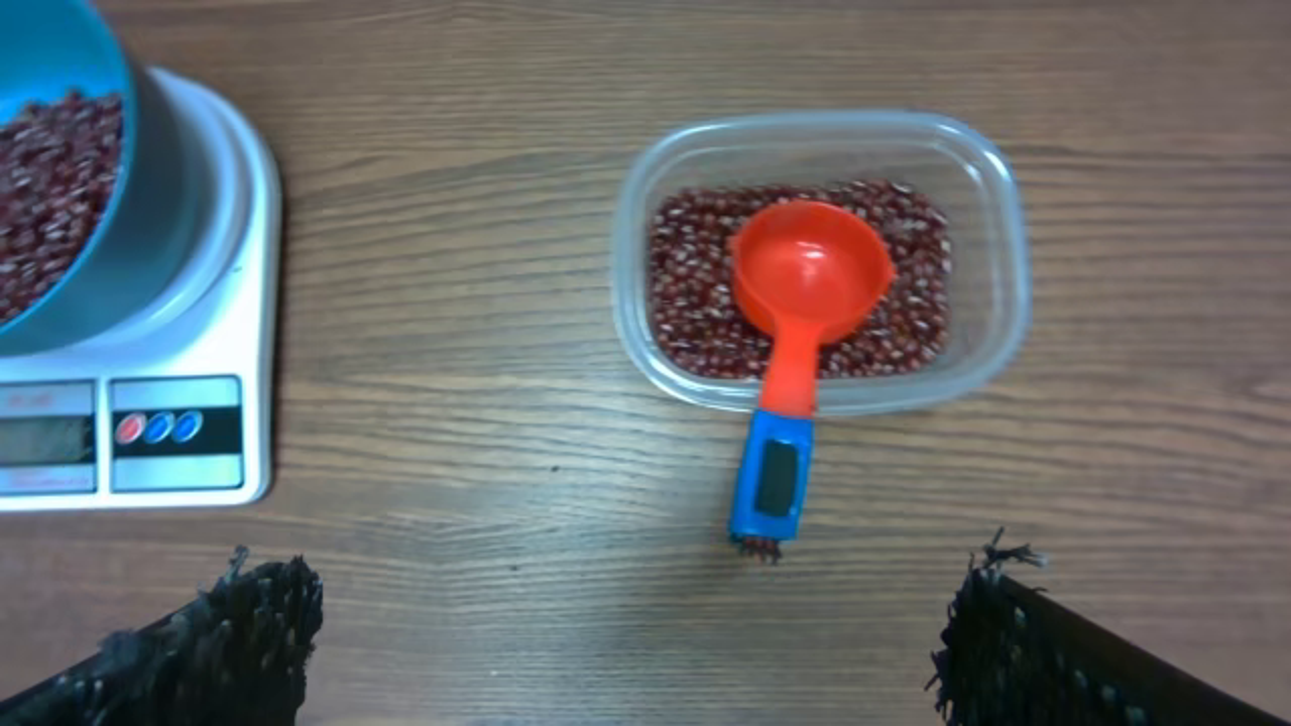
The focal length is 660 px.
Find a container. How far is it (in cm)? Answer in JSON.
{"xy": [813, 148], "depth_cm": 27.5}
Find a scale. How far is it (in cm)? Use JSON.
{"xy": [136, 406], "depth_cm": 31.5}
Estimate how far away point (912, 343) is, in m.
0.29
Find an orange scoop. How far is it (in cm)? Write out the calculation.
Pixel: (813, 263)
Edge pixels: (734, 268), (845, 334)
Span in pixels = sqrt((845 - 734)^2 + (334 - 268)^2) = 129 px
Real span ≈ 5.5 cm
Distance from the camera = focal length * real span / span in pixels = 660 * 5.5 / 129 = 28.1 cm
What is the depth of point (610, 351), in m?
0.33
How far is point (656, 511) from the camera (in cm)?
31.5
